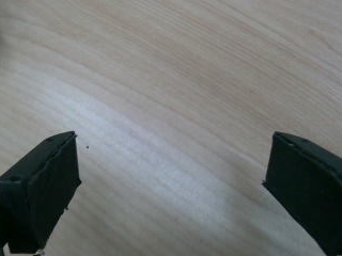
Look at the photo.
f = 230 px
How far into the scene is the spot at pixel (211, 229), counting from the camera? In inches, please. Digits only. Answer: 4.3
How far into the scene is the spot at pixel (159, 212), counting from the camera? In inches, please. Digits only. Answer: 4.3
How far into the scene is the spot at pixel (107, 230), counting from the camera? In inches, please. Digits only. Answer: 4.1
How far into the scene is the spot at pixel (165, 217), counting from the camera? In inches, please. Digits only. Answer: 4.3
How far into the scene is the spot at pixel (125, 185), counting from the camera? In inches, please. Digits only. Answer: 4.5
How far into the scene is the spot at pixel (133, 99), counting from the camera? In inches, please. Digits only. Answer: 5.2
